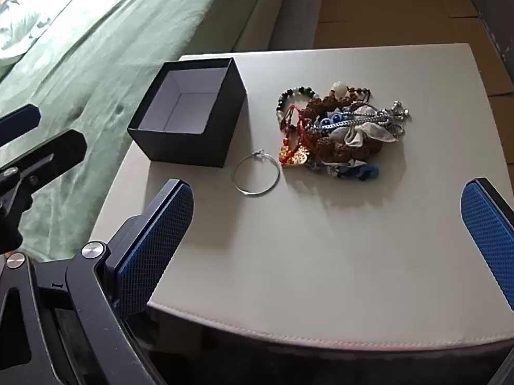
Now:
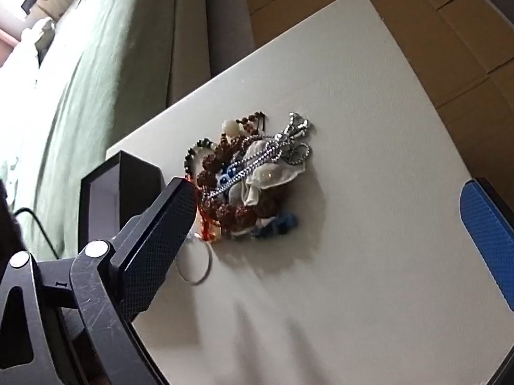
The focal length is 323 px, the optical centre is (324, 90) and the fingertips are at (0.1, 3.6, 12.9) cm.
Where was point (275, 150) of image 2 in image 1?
[382, 117]
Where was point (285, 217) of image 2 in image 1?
[372, 167]
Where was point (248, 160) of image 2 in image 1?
[358, 115]
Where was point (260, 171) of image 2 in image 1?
[369, 125]
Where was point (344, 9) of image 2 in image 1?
[449, 51]
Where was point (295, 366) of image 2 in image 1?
[329, 288]
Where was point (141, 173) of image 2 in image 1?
[236, 87]
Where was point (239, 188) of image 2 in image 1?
[344, 130]
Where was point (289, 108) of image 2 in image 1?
[392, 97]
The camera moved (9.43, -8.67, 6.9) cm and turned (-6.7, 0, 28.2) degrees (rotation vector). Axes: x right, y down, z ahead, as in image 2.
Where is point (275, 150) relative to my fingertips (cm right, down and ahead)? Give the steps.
In image 1: (382, 117)
Lens distortion: small
Corrected for the turn = (382, 117) rotated by (6.7, 0, -28.2) degrees = (379, 50)
Shift in x = 379 - 275 = 104 px
Pixels from centre = 379 - 324 = 55 px
Depth = (focal length * move right - pixels from centre * move ahead) / shift = (323 * 9.43 - 55 * 6.9) / 104 = (3045.89 - 379.5) / 104 = 2666.39 / 104 = 25.6 cm
Right of the camera = (x - centre x) * depth / focal length = (275 - 324) * 25.6 / 323 = -3.9 cm
Down from the camera = (y - centre y) * depth / focal length = (150 - 90) * 25.6 / 323 = 4.8 cm
Offset = (right, down, depth) - fingertips = (-3.9, 4.8, 25.6) - (0.1, 3.6, 12.9) = (-4.0, 1.2, 12.7) cm
Between the fingers? no
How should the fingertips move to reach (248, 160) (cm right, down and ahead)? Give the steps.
In image 1: (358, 115)
Lens distortion: small
Corrected for the turn = (358, 115) rotated by (6.7, 0, -28.2) degrees = (357, 60)
Shift in x = 357 - 248 = 109 px
Pixels from centre = 357 - 324 = 33 px
Depth = (focal length * move right - pixels from centre * move ahead) / shift = (323 * 9.43 - 33 * 6.9) / 109 = (3045.89 - 227.7) / 109 = 2818.19 / 109 = 25.9 cm
Right of the camera: about -6.4 cm
Down from the camera: about 5.8 cm
Offset = (right, down, depth) - fingertips = (-6.4, 5.8, 25.9) - (0.1, 3.6, 12.9) = (-6.5, 2.2, 13.0) cm
Between the fingers? no
